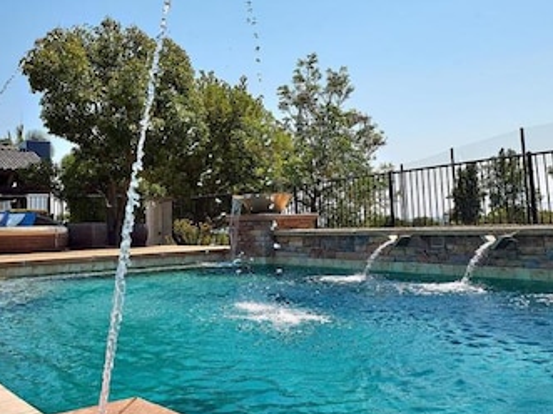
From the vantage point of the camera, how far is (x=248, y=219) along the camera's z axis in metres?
13.0

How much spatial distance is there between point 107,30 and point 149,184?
6320 mm

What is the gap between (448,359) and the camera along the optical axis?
4.21 meters

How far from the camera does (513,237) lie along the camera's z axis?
830 cm

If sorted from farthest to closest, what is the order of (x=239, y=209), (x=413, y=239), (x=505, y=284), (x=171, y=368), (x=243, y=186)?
1. (x=243, y=186)
2. (x=239, y=209)
3. (x=413, y=239)
4. (x=505, y=284)
5. (x=171, y=368)

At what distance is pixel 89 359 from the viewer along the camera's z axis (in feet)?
15.1

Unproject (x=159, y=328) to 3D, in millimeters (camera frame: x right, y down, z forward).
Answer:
(-1324, 1342, 5965)

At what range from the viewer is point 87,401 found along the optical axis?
3487 millimetres

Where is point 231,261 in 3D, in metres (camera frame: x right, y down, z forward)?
(-1.15, 1.32, 13.21)

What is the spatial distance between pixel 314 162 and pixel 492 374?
21678 millimetres

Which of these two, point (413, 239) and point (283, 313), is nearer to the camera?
point (283, 313)

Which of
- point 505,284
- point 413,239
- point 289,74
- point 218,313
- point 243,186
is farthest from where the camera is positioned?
point 289,74

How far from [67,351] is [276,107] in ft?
72.3

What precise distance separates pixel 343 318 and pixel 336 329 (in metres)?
0.59

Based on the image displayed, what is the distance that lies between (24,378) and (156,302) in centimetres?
362

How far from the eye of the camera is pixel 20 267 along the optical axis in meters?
11.0

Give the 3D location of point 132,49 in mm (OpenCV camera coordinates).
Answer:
(-5310, -5842, 18443)

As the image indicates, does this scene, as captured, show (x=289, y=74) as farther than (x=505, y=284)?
Yes

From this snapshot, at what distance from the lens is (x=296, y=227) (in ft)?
42.7

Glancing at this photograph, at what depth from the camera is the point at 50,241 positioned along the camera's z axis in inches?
558

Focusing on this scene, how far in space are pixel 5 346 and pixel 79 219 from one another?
17.1 metres

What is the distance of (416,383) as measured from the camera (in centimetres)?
369

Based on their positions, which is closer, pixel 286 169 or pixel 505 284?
pixel 505 284
